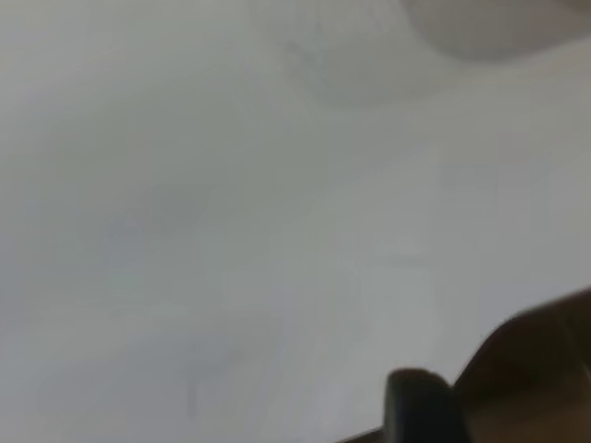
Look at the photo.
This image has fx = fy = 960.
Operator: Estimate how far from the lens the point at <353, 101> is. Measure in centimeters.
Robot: 40.9 centimeters
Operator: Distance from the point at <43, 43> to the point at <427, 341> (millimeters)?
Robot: 208 millimeters
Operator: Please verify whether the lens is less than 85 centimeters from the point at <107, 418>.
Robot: Yes
